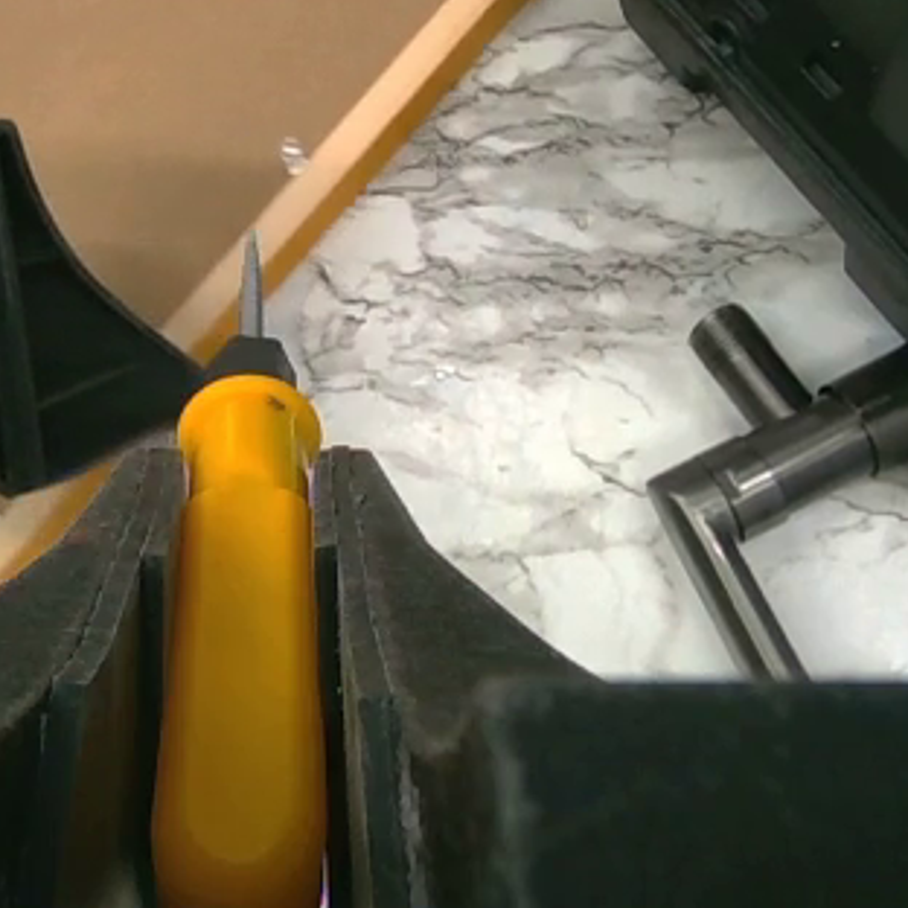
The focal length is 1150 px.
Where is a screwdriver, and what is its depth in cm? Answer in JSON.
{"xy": [243, 795], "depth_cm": 9.5}
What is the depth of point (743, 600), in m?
0.305
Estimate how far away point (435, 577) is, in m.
0.098
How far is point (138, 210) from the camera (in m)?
0.430
